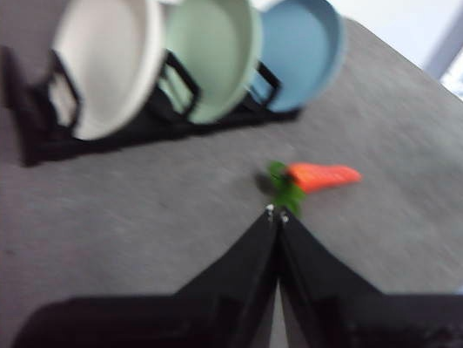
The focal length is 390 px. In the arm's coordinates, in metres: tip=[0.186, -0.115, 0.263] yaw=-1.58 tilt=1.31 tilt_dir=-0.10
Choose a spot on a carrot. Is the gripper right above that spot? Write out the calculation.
Carrot: pixel (324, 178)
Where the gripper would land: below the image
Error right in the image ≈ 0.144 m
Error up in the image ≈ 0.313 m
Image right, in the arm's axes = (cos(yaw), sin(yaw)) = (cos(-1.58), sin(-1.58)) = (-0.009, -1.000)
Image up, in the arm's axes = (-sin(yaw), cos(yaw)) = (1.000, -0.009)
Move = error right × image right + error up × image up = 0.144 × (-0.009, -1.000) + 0.313 × (1.000, -0.009) = (0.312, -0.147) m
Target = tip + move = (0.186, -0.115) + (0.312, -0.147) = (0.498, -0.262) m
Distance to move = √(0.312² + (-0.147)²) = 0.345 m
Lined up (within 0.02 m)? 0.345 ≥ 0.02, so no
